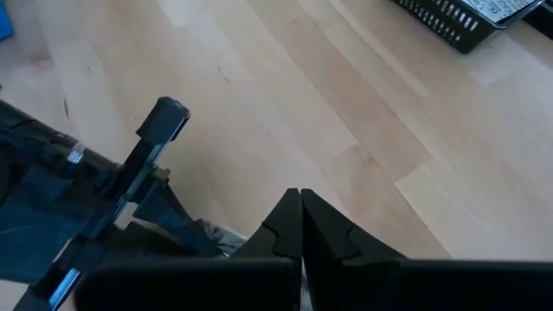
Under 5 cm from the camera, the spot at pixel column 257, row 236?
No.
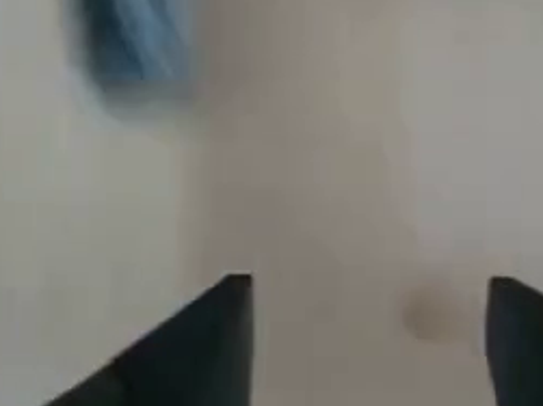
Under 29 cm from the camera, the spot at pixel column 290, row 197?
Yes.
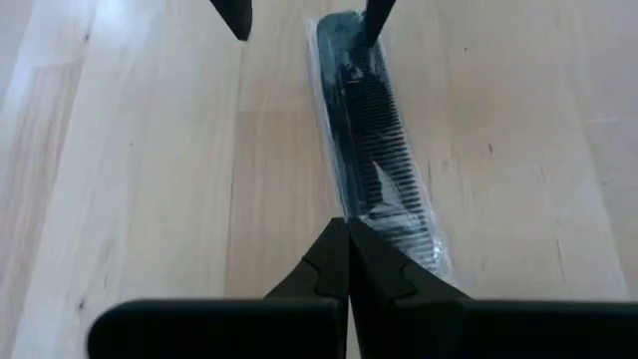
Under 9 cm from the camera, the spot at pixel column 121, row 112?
No.
